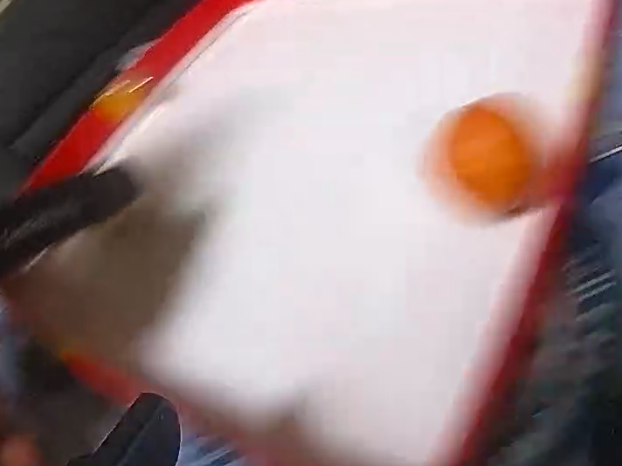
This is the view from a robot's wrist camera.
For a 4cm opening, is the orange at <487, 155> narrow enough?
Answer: yes
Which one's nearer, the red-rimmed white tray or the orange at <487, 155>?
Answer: the orange
